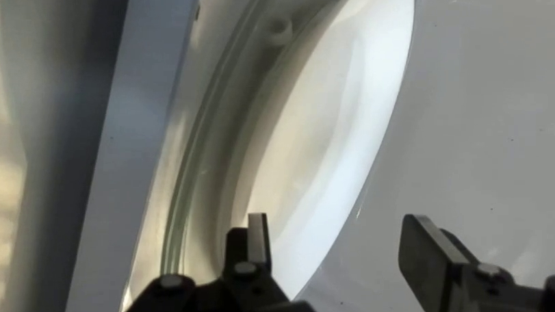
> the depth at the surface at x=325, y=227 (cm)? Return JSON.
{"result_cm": 30.3}
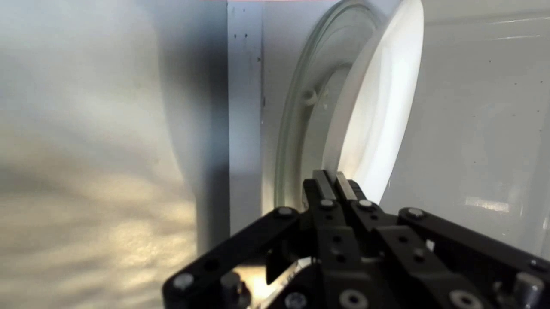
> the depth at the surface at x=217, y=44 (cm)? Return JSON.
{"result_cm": 19.2}
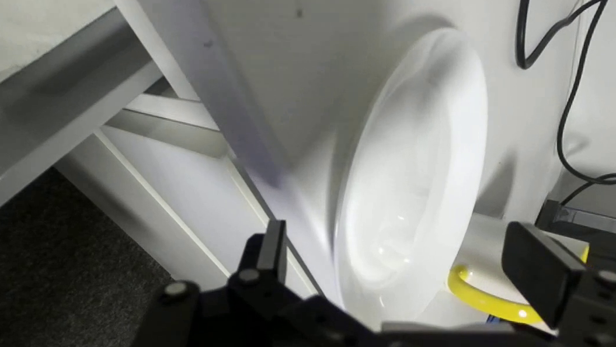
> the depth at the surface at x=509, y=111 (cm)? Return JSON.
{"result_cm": 40.1}
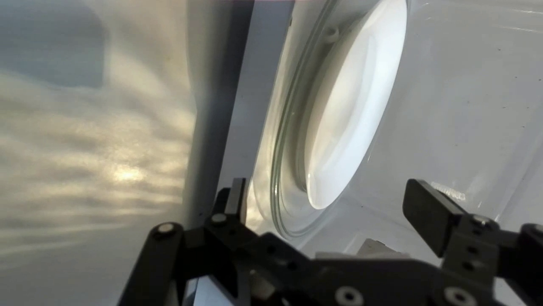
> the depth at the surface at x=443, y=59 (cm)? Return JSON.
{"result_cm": 35.5}
